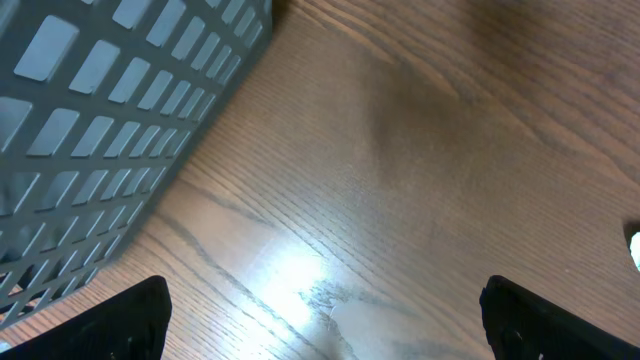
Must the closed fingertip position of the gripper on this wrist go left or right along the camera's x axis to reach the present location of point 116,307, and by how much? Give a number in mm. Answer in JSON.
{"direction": "left", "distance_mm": 48}

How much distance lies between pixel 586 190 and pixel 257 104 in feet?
0.963

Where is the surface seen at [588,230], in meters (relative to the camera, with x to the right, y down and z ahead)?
(0.219, 0.041, 0.264)

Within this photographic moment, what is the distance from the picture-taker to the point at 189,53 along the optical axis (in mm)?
196

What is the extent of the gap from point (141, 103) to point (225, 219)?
5.90 inches

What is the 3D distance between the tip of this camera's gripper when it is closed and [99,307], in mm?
55

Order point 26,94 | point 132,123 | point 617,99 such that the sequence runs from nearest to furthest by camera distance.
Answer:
point 26,94, point 132,123, point 617,99

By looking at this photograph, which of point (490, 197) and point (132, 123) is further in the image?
point (490, 197)

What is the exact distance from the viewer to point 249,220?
0.308 m

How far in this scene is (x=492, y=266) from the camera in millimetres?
275

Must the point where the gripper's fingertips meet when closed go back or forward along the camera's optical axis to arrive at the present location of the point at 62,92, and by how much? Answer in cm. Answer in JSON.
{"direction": "forward", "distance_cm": 4.1}

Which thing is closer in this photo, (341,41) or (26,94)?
(26,94)

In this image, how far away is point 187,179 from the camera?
31.7 cm

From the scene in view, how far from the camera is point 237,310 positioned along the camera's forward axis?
30.9 centimetres

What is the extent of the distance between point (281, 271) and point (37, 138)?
8.22 inches

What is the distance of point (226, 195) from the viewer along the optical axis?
0.311m

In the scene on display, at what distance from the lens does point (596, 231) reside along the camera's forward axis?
26.4 cm

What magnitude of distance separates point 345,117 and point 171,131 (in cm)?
14.5

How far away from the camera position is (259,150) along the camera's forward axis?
30.6 cm

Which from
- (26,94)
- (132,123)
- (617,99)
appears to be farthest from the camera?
(617,99)

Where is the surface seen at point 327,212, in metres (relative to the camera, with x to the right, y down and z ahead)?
(0.005, 0.029, 0.297)

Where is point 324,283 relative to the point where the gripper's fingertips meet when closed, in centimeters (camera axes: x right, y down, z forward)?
(0.3, 6.0, 20.2)

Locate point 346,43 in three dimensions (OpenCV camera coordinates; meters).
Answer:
(0.022, -0.125, 0.295)

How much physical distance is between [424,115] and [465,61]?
58 millimetres

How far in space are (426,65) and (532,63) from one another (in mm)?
87

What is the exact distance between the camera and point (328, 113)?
297 millimetres

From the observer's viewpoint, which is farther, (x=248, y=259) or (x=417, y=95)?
(x=248, y=259)
